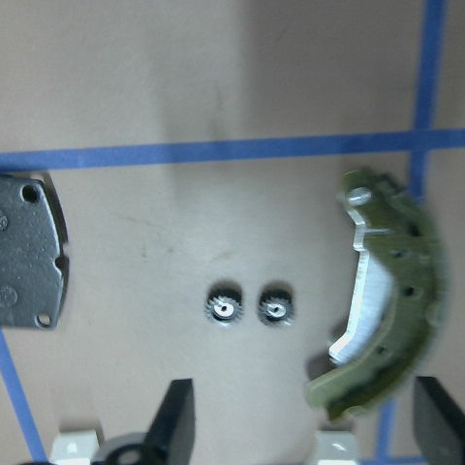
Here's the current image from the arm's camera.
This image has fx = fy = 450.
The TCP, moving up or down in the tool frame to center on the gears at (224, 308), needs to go 2 mm up.
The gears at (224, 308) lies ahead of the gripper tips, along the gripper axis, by 105 mm.
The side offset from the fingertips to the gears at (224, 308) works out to 38 mm to the left.
